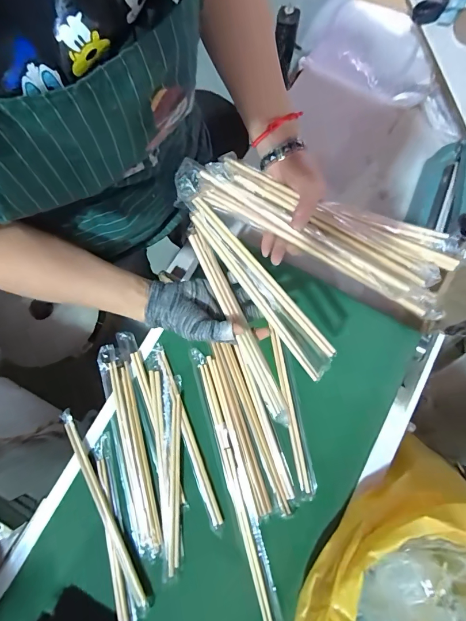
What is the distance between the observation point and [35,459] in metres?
0.70

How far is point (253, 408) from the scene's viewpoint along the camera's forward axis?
50.9 centimetres

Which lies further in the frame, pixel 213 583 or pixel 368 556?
pixel 213 583

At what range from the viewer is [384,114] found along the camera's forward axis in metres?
0.83

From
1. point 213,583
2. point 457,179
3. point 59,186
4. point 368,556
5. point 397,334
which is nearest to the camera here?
point 59,186

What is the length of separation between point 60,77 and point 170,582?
0.57m

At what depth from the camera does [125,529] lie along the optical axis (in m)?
0.47

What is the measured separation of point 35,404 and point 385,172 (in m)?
1.17

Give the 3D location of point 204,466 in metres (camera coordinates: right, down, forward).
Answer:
(-0.043, 0.236, 0.494)

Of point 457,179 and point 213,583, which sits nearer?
point 213,583

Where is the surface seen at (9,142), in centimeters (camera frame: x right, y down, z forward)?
(-13.3, -9.9, 19.8)

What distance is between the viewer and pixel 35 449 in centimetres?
71.3

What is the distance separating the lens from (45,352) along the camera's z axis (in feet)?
3.42

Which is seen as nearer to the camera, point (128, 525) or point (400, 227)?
point (400, 227)

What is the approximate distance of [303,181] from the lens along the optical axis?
13.85 inches

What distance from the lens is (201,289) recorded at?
1.322ft

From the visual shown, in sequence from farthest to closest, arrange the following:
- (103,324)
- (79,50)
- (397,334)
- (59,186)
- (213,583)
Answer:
1. (103,324)
2. (397,334)
3. (213,583)
4. (59,186)
5. (79,50)

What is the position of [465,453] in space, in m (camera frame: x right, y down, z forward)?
(0.642, 0.395, 0.899)

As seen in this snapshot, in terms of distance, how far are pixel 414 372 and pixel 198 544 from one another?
42.0 centimetres

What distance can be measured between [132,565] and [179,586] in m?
0.07

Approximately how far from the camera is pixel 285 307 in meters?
0.38

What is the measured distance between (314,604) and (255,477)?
0.506 ft

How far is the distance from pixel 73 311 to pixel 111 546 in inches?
29.28
